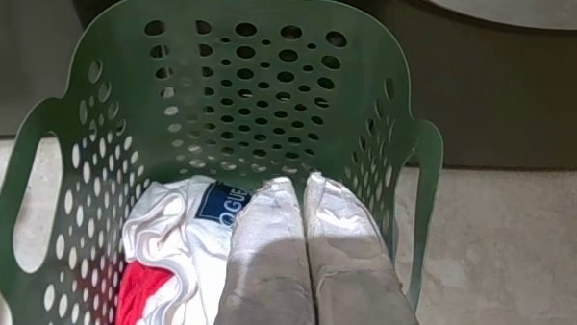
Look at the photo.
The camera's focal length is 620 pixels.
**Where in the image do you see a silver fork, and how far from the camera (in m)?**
Not in this picture.

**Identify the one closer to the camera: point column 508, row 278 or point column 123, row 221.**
point column 123, row 221

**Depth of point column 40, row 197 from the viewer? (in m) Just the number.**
0.773

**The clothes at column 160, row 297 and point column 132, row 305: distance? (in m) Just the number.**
0.034

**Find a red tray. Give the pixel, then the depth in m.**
Not in the image.

